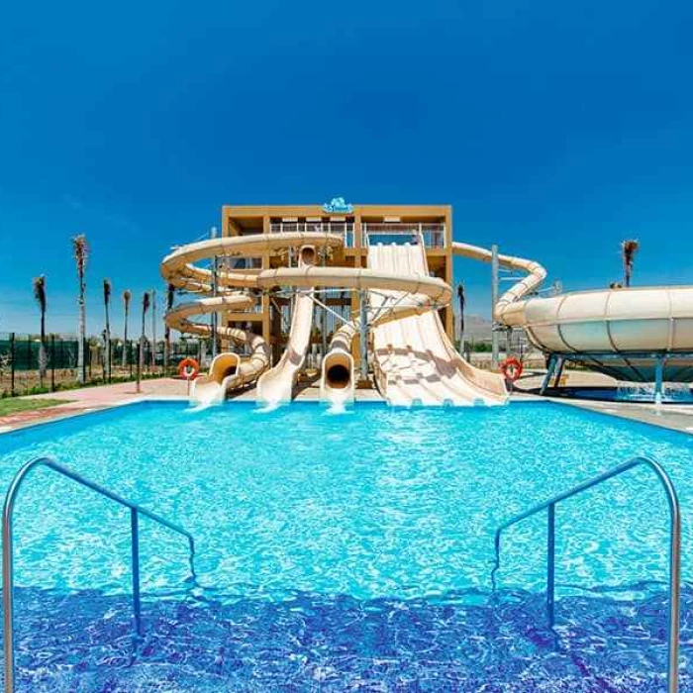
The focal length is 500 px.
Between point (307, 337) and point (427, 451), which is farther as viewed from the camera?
point (307, 337)

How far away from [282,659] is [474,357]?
121 feet

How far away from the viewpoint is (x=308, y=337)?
1673 centimetres

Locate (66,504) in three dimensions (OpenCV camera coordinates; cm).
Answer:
(-323, 182, 580)

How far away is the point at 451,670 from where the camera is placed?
8.88 feet

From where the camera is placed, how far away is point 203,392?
45.5ft

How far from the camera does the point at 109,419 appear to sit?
11711mm

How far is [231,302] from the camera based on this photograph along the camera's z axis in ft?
57.1

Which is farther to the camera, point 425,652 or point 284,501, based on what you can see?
point 284,501

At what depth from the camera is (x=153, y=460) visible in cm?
802

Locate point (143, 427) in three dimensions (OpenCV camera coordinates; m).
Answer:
(-4.44, 1.76, 10.98)

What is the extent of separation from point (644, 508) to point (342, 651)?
4296mm

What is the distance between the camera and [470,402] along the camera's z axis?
1330 centimetres

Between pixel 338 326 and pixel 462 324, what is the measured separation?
64.7 ft

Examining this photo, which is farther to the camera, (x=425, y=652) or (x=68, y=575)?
(x=68, y=575)

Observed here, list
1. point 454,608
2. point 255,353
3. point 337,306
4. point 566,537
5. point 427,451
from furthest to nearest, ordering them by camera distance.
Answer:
point 337,306 > point 255,353 > point 427,451 > point 566,537 > point 454,608

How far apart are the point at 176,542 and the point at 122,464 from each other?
12.0 feet

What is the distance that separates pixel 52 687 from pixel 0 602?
1389 mm

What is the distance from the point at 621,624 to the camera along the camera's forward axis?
318cm

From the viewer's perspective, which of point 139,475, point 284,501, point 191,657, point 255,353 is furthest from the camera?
point 255,353

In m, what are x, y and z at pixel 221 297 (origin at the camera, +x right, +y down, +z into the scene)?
(-4.38, -1.71, 17.58)

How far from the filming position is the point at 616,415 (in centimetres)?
1091

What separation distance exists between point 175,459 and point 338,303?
1840cm
